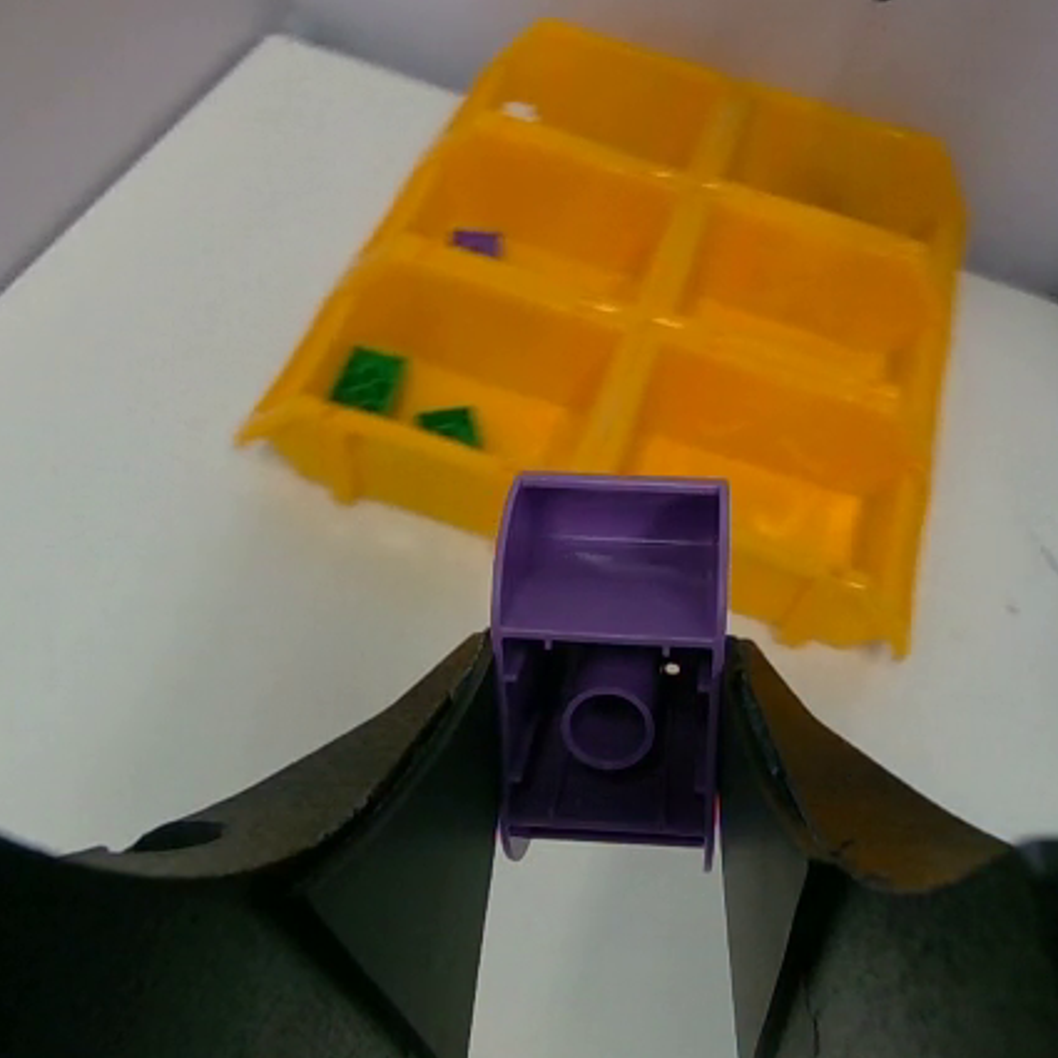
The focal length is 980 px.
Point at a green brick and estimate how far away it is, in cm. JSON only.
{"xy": [372, 374], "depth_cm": 53.5}
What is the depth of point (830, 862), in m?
0.066
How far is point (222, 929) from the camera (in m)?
0.051
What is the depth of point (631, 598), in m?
0.138
